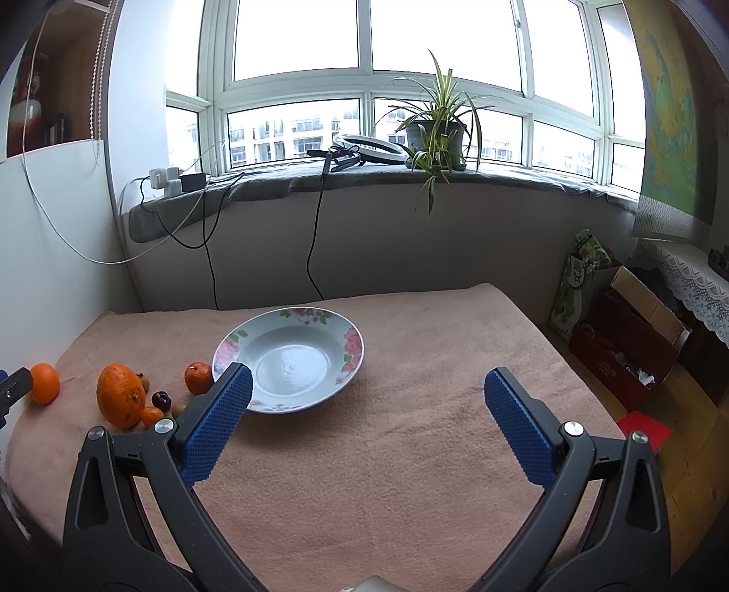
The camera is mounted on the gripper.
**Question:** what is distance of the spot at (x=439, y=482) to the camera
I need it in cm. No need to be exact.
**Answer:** 19 centimetres

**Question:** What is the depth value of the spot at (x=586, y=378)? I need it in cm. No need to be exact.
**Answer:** 54 centimetres

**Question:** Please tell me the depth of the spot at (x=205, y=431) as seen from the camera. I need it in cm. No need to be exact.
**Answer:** 7 centimetres

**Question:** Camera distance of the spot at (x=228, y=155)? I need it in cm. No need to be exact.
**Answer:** 112 centimetres

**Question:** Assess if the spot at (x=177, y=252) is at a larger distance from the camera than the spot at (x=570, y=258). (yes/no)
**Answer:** no

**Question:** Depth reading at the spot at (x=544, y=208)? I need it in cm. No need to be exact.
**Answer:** 59 centimetres

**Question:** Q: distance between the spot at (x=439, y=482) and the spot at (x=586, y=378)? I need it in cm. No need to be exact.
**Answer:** 64 centimetres

